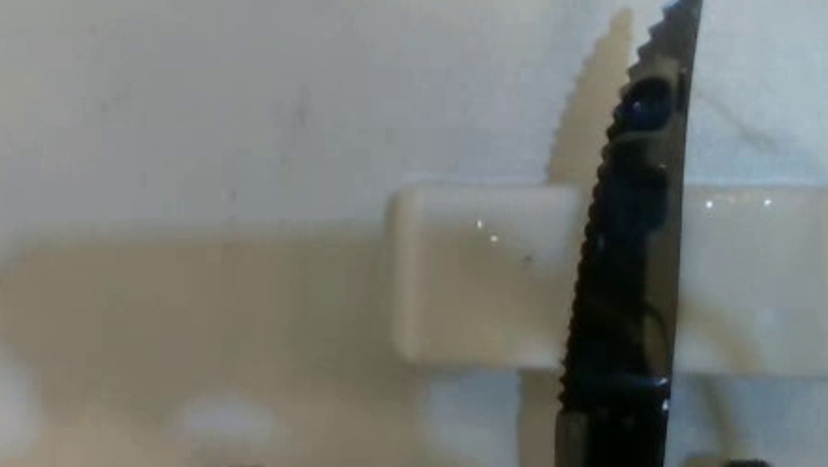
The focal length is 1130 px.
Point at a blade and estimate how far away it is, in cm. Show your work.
Position in the image: (611, 424)
Endpoints: (572, 314), (674, 324)
Apparent span = sqrt((674 - 572)**2 + (324 - 314)**2) = 102 px
Real span ~ 1.6 cm
Distance from the camera = focal length * real span / apparent span = 1130 * 1.6 / 102 = 17.7 cm
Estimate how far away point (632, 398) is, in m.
0.186
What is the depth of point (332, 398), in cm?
21.5
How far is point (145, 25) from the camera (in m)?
0.215
